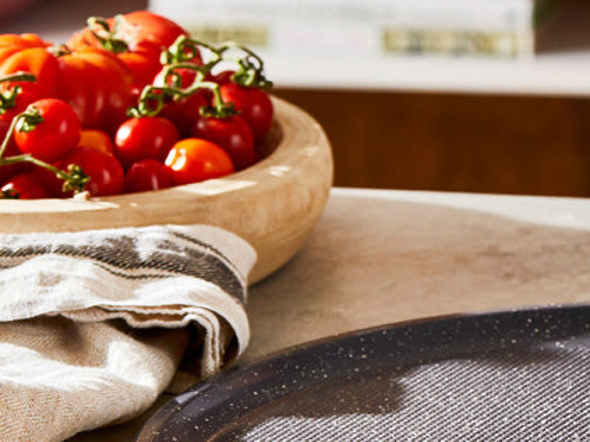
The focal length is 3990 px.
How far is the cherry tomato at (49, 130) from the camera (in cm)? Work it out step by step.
Edge pixels: (9, 130), (80, 130)
Real span ≈ 3.3 cm
Span in the image = 80 - 9 = 71 px
Depth = focal length × real span / span in the image = 3990 × 3.3 / 71 = 185.5 cm
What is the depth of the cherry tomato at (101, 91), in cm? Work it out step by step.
Edge pixels: (100, 51), (101, 129)
Real span ≈ 3.8 cm
Span in the image = √((101 - 100)² + (129 - 51)²) = 78 px
Depth = focal length × real span / span in the image = 3990 × 3.8 / 78 = 194.4 cm
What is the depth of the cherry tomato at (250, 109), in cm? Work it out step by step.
Edge pixels: (219, 84), (265, 142)
Real span ≈ 3.6 cm
Span in the image = √((265 - 219)² + (142 - 84)²) = 74 px
Depth = focal length × real span / span in the image = 3990 × 3.6 / 74 = 194.1 cm
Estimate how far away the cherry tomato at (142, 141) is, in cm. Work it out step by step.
Edge pixels: (114, 139), (178, 139)
Real span ≈ 3.1 cm
Span in the image = 178 - 114 = 64 px
Depth = focal length × real span / span in the image = 3990 × 3.1 / 64 = 193.3 cm
